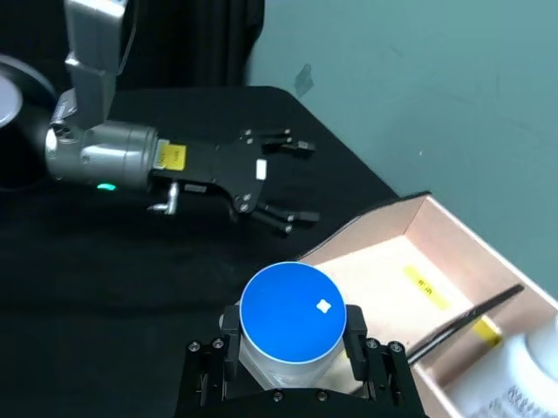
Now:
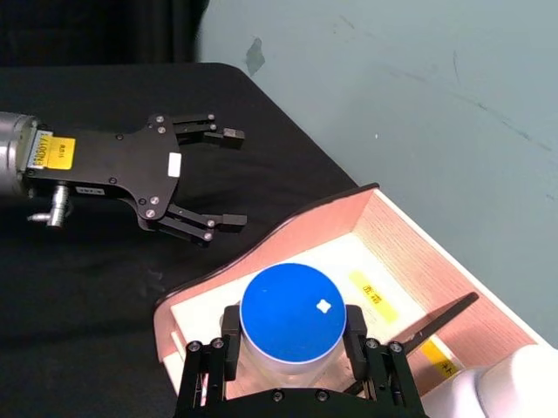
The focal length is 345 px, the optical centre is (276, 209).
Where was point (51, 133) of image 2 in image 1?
[168, 141]
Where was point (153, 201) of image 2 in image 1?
[245, 197]
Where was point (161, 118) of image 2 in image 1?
[249, 131]
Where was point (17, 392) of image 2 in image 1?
[127, 351]
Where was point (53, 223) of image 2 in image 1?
[169, 212]
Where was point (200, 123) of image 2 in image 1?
[279, 136]
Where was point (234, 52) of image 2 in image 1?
[284, 77]
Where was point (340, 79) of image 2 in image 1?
[387, 102]
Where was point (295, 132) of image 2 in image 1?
[341, 149]
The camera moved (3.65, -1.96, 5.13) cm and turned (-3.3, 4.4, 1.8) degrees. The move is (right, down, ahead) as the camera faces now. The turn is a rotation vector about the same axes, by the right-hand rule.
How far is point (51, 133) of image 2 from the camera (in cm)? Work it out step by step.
Same point in image 1: (168, 141)
Lens distortion: small
Corrected for the turn = (168, 141) rotated by (3.3, -4.4, -1.8) degrees = (134, 122)
Parallax in x = 134 - 51 = 83 px
Pixels from centre = 134 - 276 = -142 px
Depth = (focal length * move right - pixels from centre * move ahead) / parallax = (345 * 3.65 - (-142) * 5.13) / 83 = (1259.25 - (-728.46)) / 83 = 1987.71 / 83 = 23.9 cm
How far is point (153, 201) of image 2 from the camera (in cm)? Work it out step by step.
Same point in image 1: (245, 197)
Lens distortion: small
Corrected for the turn = (245, 197) rotated by (3.3, -4.4, -1.8) degrees = (217, 178)
Parallax in x = 217 - 153 = 64 px
Pixels from centre = 217 - 276 = -59 px
Depth = (focal length * move right - pixels from centre * move ahead) / parallax = (345 * 3.65 - (-59) * 5.13) / 64 = (1259.25 - (-302.67)) / 64 = 1561.92 / 64 = 24.4 cm
